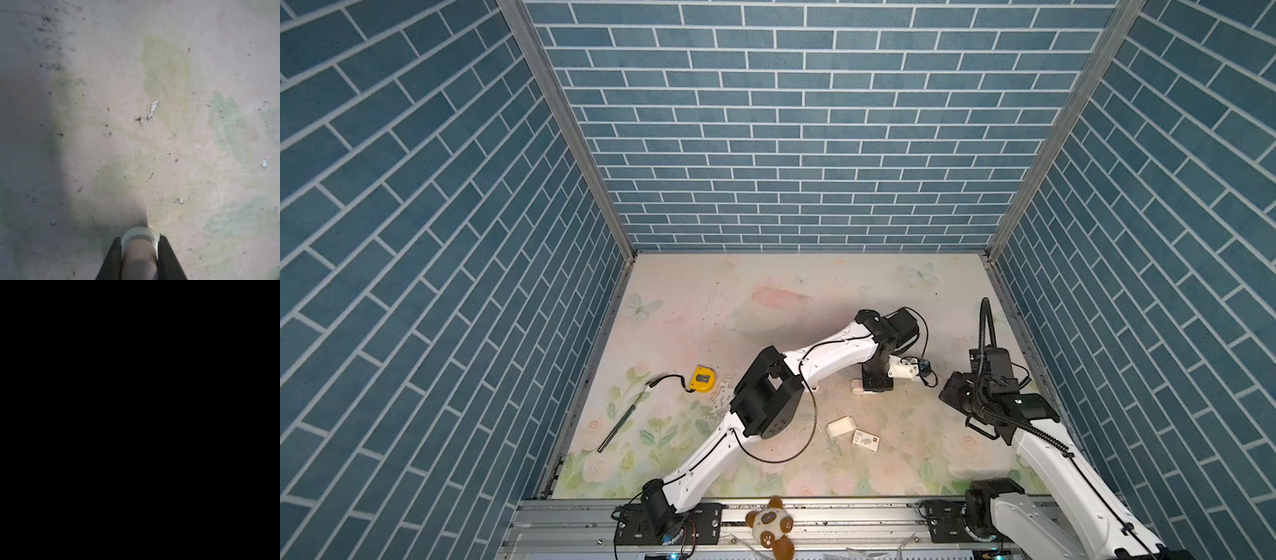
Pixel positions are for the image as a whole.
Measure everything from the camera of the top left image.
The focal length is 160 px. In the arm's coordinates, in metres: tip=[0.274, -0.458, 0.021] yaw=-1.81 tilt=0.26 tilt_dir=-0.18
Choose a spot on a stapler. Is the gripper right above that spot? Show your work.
Stapler: pixel (140, 261)
Going straight down, the gripper lands at: (137, 230)
Error right in the image ≈ 0.001 m
Error up in the image ≈ 0.008 m (measured in the arm's xy plane; from this camera angle, the point appears below the landing spot)
Image right, in the arm's axes = (cos(yaw), sin(yaw)) = (cos(-1.81), sin(-1.81)) = (-0.237, -0.972)
Image up, in the arm's axes = (-sin(yaw), cos(yaw)) = (0.972, -0.237)
Move = error right × image right + error up × image up = 0.001 × (-0.237, -0.972) + 0.008 × (0.972, -0.237) = (0.008, -0.003) m
Goal = tip + move = (0.274, -0.458) + (0.008, -0.003) = (0.282, -0.461) m
Distance to move = √(0.008² + (-0.003)²) = 0.009 m
Lined up (within 0.02 m)? 0.009 < 0.02, so yes
